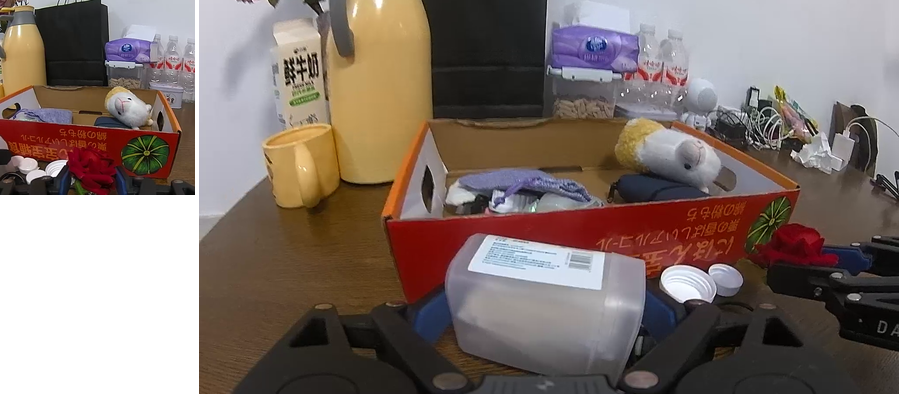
- the plush sheep at 128,108–the spot at pixel 176,187 distance (cm): 20.1
- the plush sheep at 128,108 distance to camera (cm): 27.6
- distance camera to the purple pouch at 49,114 (cm): 31.9
- depth of the spot at pixel 33,75 (cm): 48.9
- which nearer the spot at pixel 13,138 vs the spot at pixel 176,187: spot at pixel 176,187
- viewer distance to the spot at pixel 112,136 (cm): 20.4
